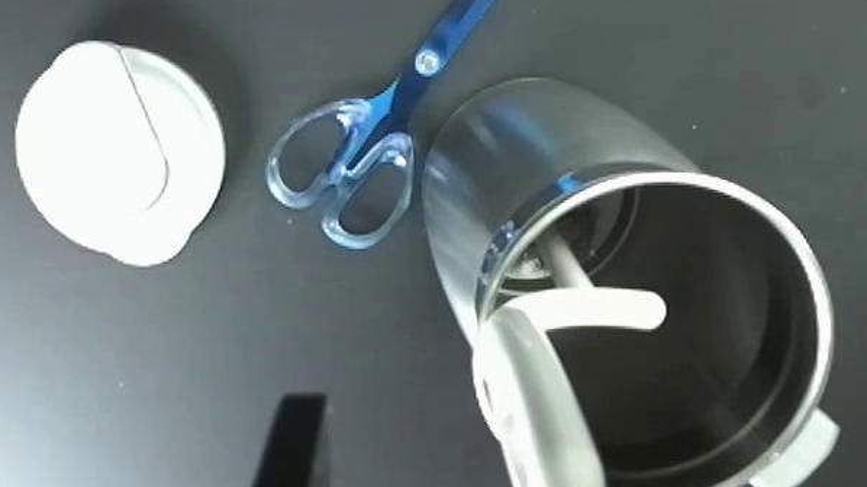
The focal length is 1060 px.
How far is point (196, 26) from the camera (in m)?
0.450
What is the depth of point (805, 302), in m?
0.251
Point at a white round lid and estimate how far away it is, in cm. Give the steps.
Location: (119, 157)
Endpoints: (29, 89), (210, 210)
Apparent size = √((210 − 29)² + (210 − 89)²) = 218 px
True size ≈ 8.9 cm
Distance = focal length × true size ÷ apparent size = 1060 × 8.9 ÷ 218 = 43.3 cm
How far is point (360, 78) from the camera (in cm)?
45.8
